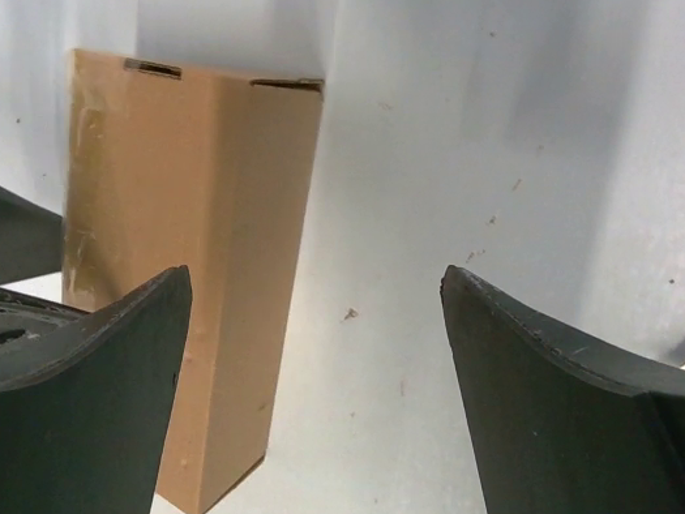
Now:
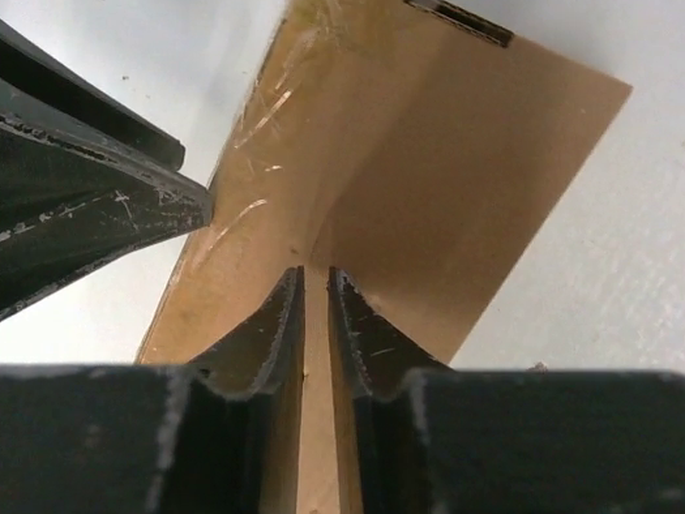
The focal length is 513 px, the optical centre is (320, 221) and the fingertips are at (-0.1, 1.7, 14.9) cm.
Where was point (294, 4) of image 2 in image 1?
[70, 96]
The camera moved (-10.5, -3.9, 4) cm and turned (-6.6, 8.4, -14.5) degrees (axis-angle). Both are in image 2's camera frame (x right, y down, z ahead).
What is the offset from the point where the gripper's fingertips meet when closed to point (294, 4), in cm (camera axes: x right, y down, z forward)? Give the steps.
Match in image 1: (70, 96)
Lens distortion: small
Corrected for the turn = (70, 96) rotated by (6.6, -8.4, 14.5) degrees = (10, -60)
Parallax in x = 10 - 294 = -284 px
Pixels from centre = 10 - 320 = -310 px
Depth = (focal length * move right - pixels from centre * move ahead) / parallax = (513 * (-10.5) - (-310) * 4) / (-284) = (-5386.5 - (-1240)) / (-284) = -4146.5 / (-284) = 14.6 cm
Right of the camera = (x - centre x) * depth / focal length = (294 - 320) * 14.6 / 513 = -0.7 cm
Down from the camera = (y - centre y) * depth / focal length = (4 - 221) * 14.6 / 513 = -6.2 cm
Offset = (right, down, depth) - fingertips = (-0.7, -6.2, 14.6) - (-0.1, 1.7, 14.9) = (-0.6, -7.9, -0.3) cm
Would closing now pinch that exact spot? no
